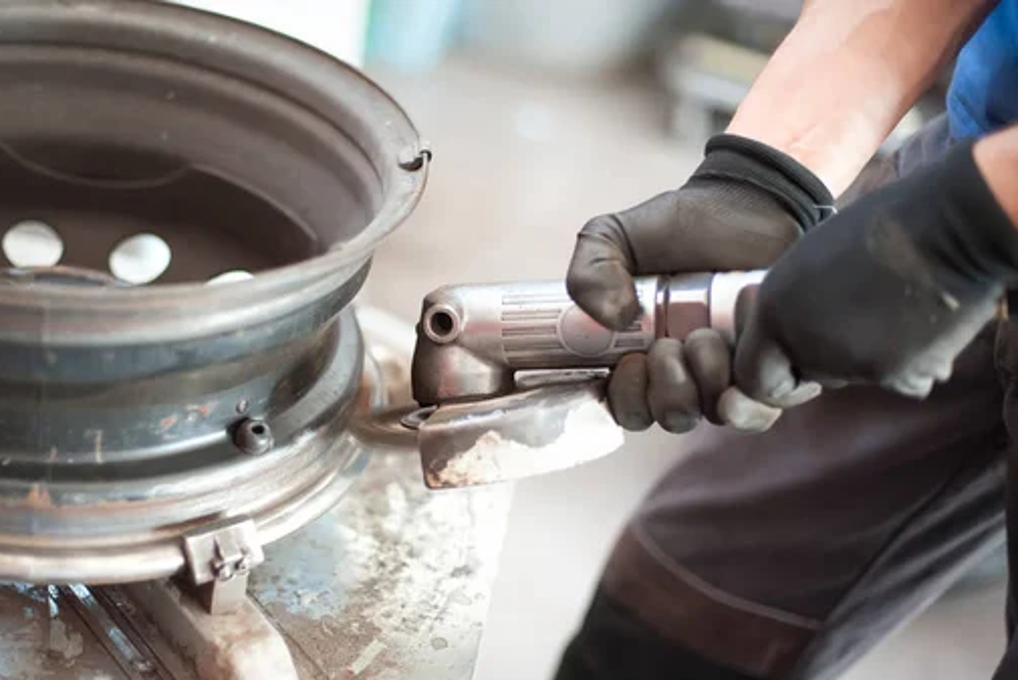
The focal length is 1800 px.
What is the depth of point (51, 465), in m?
0.885
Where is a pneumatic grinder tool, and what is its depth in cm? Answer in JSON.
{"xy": [535, 372], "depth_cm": 96.0}
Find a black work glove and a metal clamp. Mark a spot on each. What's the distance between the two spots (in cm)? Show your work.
Black work glove: at (692, 241), depth ≈ 96.9 cm
Metal clamp: at (222, 561), depth ≈ 89.0 cm
Gap in the image plane ≈ 29.4 cm
Depth gap = 96.9 - 89.0 = 7.9 cm
Straight-line distance = √(gap in the image plane² + depth gap²) = √(29.4² + 7.9²) = 30.4 cm
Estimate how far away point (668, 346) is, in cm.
90.2
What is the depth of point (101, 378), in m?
0.858
